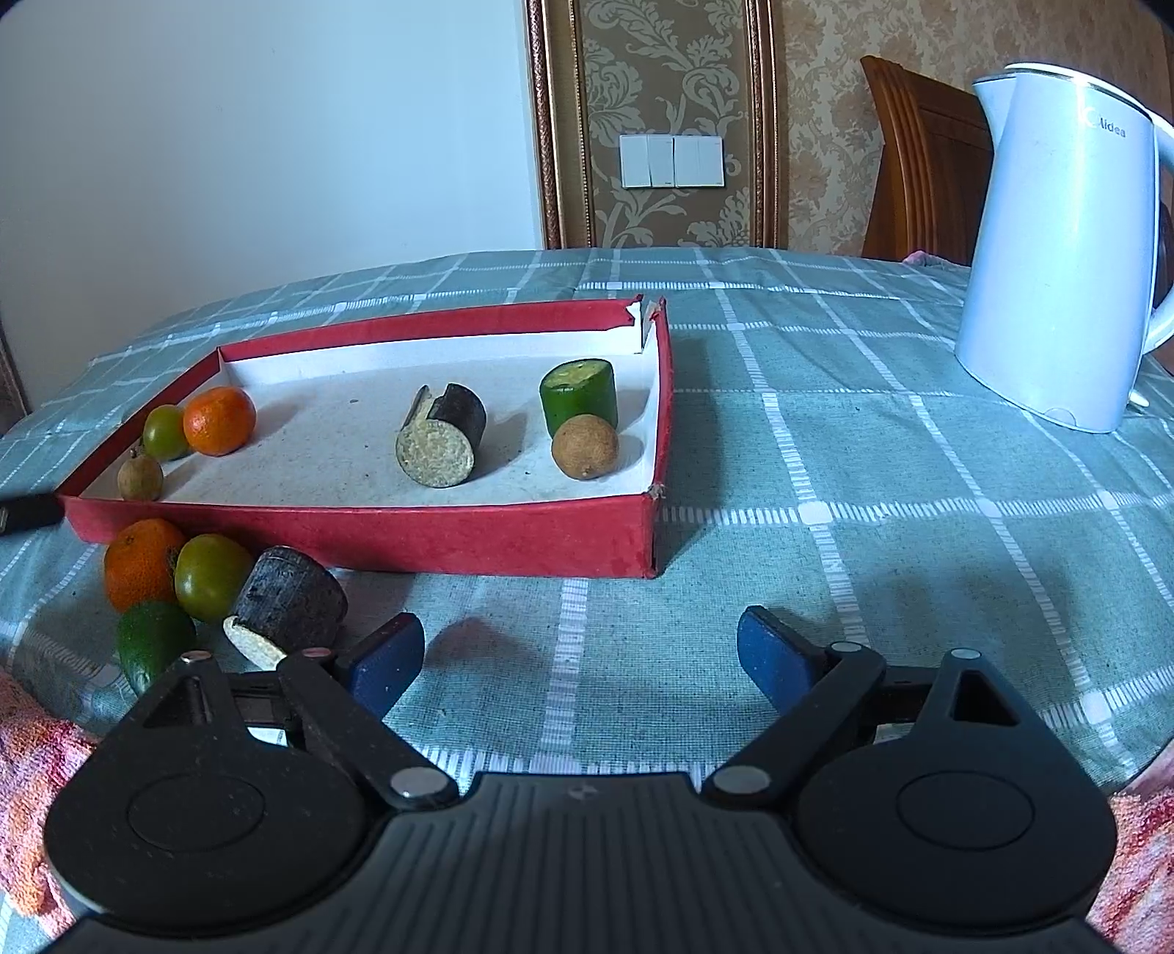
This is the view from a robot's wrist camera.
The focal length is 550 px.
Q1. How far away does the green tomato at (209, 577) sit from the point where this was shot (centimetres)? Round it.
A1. 16 cm

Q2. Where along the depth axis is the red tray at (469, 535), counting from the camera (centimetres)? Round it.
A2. 17 cm

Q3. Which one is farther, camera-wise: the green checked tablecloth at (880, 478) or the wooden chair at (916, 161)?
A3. The wooden chair

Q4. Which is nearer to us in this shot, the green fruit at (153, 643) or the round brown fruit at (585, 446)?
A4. The green fruit

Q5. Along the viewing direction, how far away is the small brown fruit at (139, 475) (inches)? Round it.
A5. 9 in

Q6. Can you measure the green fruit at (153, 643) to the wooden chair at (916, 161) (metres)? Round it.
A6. 1.16 m

